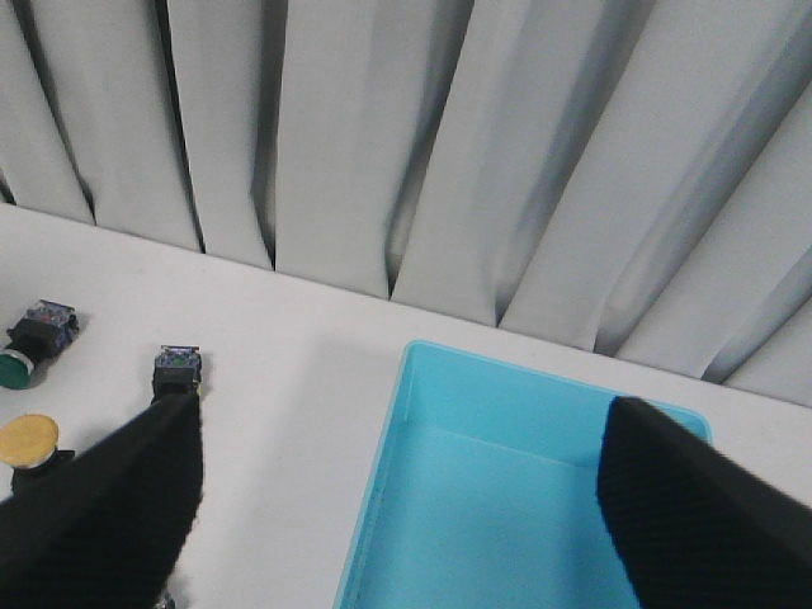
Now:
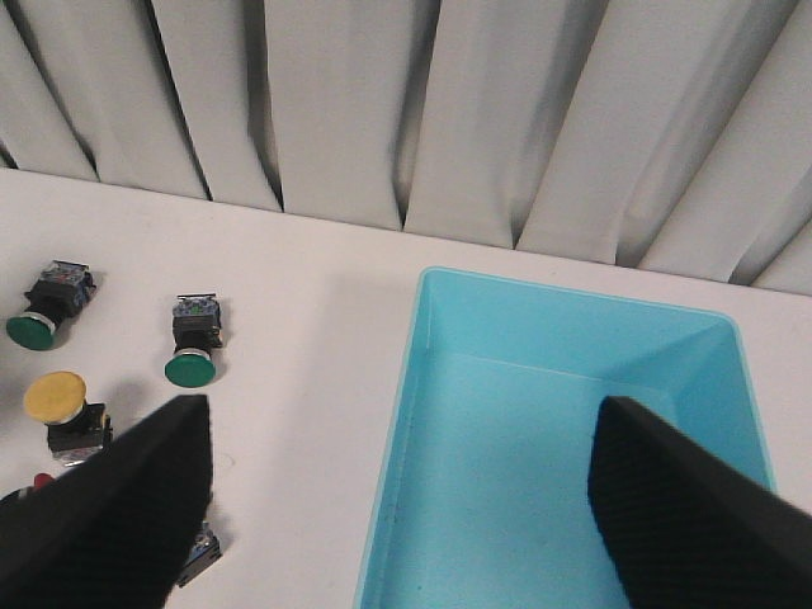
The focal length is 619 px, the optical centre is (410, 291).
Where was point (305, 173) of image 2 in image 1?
[300, 235]
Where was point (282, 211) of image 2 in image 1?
[273, 269]
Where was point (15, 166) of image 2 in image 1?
[13, 202]
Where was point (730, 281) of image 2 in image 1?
[703, 377]
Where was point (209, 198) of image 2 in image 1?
[203, 251]
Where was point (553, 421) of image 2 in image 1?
[525, 505]
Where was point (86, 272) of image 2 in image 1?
[72, 314]
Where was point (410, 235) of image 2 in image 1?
[397, 305]
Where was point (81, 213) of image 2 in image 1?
[74, 255]
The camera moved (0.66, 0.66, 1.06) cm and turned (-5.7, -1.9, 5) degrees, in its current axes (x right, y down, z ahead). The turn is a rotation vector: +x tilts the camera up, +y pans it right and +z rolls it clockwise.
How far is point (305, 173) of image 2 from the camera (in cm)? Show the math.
Match in image 1: (300, 235)
Lens distortion: small
With the camera's turn undone = (300, 235) rotated by (5.7, 1.9, -5) degrees = (313, 182)
Disparity in y = 182 - 173 = 9 px, too small to triangulate
Estimated depth ≈ 59.4 cm
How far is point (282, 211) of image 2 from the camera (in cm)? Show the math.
Match in image 1: (273, 269)
Lens distortion: small
With the camera's turn undone = (273, 269) rotated by (5.7, 1.9, -5) degrees = (289, 219)
Disparity in y = 219 - 211 = 8 px, too small to triangulate
Estimated depth ≈ 65.8 cm
